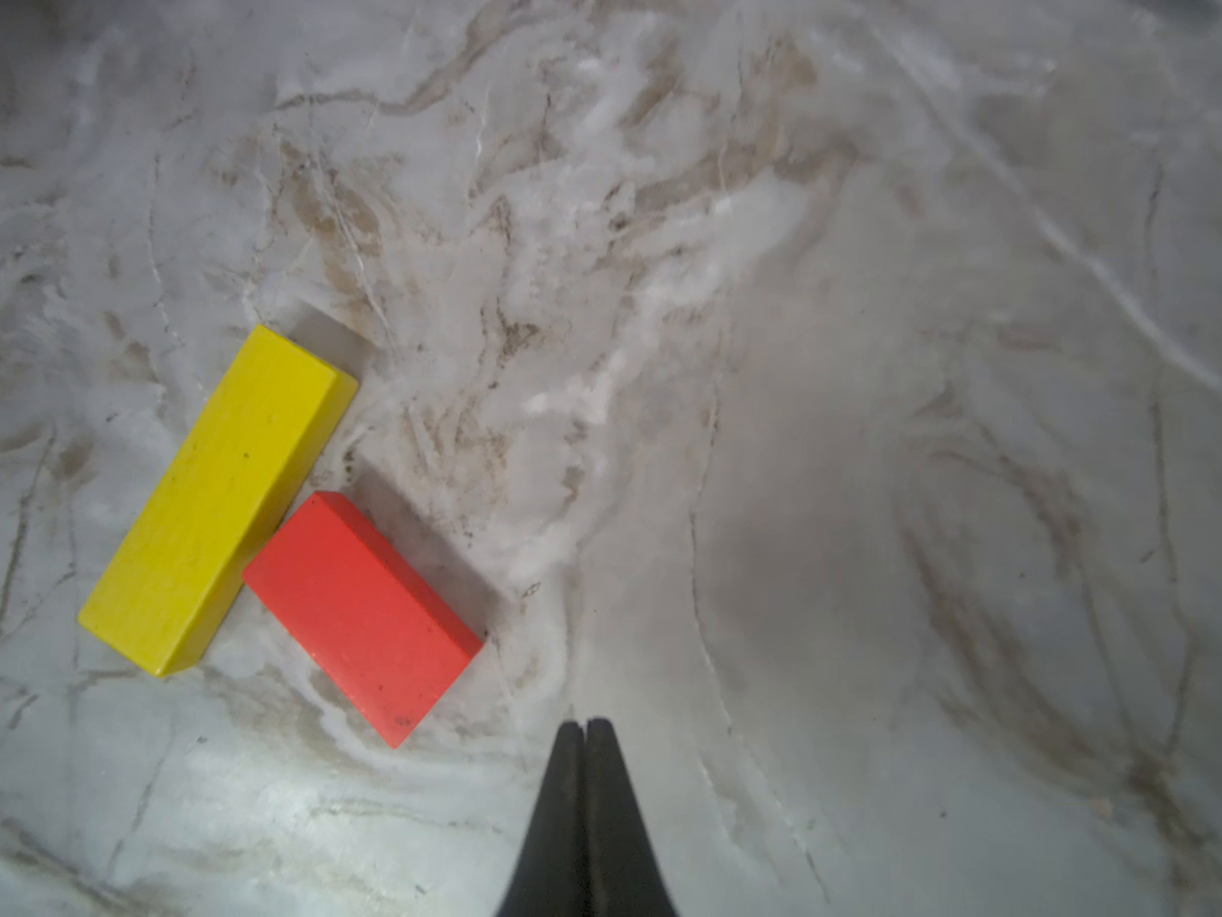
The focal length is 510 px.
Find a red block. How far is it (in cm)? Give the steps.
Pixel: (360, 609)
Endpoints: (282, 528), (439, 696)
Size in the image = √((439 - 282)² + (696 - 528)²) = 230 px
True size ≈ 6.0 cm
Distance from the camera = focal length × true size / size in the image = 510 × 6.0 / 230 = 13.3 cm
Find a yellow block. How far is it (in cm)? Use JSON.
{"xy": [222, 498], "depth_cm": 14.1}
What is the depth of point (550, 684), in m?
0.145
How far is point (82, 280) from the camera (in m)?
0.165
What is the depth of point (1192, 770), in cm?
13.7
